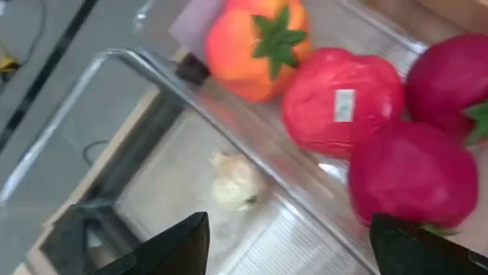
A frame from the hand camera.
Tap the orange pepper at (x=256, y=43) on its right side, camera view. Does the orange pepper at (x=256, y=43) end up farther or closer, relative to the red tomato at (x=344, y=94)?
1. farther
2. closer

1.

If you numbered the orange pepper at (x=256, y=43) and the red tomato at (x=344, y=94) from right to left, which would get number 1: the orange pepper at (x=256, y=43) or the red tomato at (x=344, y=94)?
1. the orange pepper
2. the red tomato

2.

